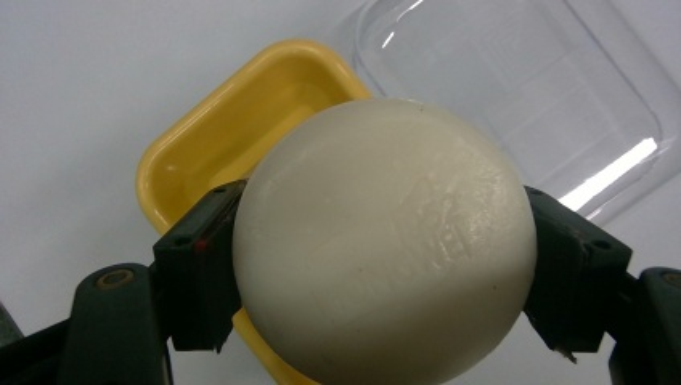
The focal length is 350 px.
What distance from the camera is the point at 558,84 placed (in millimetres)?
156

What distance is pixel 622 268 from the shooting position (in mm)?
65

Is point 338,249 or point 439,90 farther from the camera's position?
point 439,90

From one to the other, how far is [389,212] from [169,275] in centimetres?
4.4

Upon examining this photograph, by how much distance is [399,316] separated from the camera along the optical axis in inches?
2.62

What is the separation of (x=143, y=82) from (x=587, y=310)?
190 millimetres

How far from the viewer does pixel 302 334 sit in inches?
2.70

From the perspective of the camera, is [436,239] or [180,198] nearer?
[436,239]

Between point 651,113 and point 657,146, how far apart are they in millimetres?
15

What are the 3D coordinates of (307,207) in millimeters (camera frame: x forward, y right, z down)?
(69, -7, 3)

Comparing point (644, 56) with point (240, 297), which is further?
point (644, 56)

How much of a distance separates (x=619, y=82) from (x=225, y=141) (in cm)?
17.5

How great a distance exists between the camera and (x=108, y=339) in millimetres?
52

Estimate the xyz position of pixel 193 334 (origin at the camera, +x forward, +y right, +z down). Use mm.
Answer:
(70, -30, 29)

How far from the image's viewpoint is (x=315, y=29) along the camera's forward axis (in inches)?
6.37

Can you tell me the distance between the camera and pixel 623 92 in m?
0.155

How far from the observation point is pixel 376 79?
16.0 centimetres

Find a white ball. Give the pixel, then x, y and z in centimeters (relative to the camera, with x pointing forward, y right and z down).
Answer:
(386, 241), at (6.7, 0.9, 0.9)
